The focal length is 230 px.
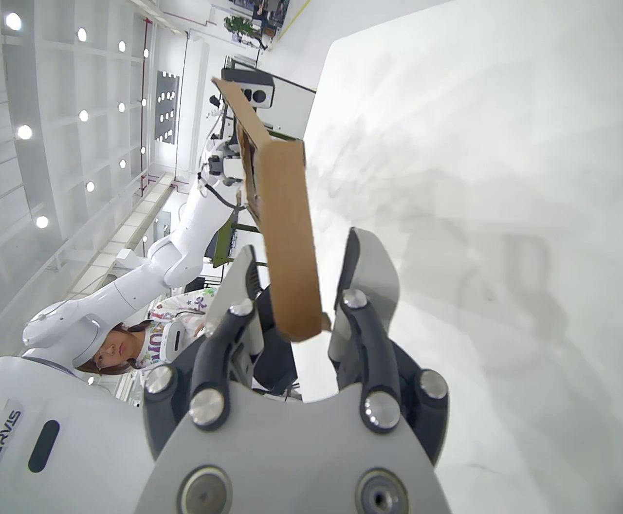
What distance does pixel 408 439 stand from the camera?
5.2 centimetres

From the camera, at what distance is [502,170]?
0.506 feet

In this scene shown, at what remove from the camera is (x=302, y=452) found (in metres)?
0.051

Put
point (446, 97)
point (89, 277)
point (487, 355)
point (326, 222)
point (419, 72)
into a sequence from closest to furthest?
1. point (487, 355)
2. point (446, 97)
3. point (419, 72)
4. point (326, 222)
5. point (89, 277)

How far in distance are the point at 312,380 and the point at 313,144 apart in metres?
0.489

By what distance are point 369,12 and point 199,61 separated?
592.2cm

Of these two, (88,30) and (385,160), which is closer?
(385,160)

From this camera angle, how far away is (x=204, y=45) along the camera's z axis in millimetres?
5427

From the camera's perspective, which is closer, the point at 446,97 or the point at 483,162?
the point at 483,162

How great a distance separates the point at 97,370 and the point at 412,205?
1.128 metres

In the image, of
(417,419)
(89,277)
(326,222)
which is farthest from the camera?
(89,277)

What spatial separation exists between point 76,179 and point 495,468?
6905mm

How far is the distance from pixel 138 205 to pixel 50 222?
2011mm

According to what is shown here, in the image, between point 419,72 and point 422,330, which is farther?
point 419,72

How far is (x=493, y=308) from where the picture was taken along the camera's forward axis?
0.152m

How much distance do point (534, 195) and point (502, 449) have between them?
0.164 meters

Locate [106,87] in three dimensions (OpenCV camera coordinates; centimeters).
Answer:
(-444.6, -360.5, 484.9)

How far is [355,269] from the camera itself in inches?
3.62

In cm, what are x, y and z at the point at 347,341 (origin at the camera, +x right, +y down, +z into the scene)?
(1.6, 3.4, 8.1)

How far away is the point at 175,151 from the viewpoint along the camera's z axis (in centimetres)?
630.0

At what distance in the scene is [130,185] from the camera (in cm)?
611.2

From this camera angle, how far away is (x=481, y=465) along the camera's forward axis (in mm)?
140

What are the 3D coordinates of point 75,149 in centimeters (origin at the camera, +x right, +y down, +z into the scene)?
(-474.5, -202.8, 450.8)
